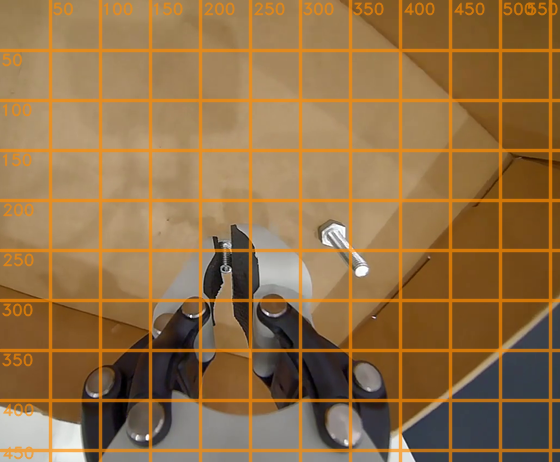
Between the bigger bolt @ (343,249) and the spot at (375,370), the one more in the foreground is the spot at (375,370).
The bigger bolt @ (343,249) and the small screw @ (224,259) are 5.9 cm apart.
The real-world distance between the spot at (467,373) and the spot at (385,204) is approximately 9.4 cm.
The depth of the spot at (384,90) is 12.7 cm.
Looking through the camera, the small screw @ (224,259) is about 12.3 cm away.
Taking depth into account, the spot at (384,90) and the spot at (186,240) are 12.3 cm apart.
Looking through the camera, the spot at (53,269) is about 13.0 cm away.
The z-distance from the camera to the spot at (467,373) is 12.9 cm.
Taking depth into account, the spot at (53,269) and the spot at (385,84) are 19.7 cm apart.
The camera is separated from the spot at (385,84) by 12.5 cm.
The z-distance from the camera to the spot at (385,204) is 15.4 cm.
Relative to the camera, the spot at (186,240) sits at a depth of 13.9 cm.
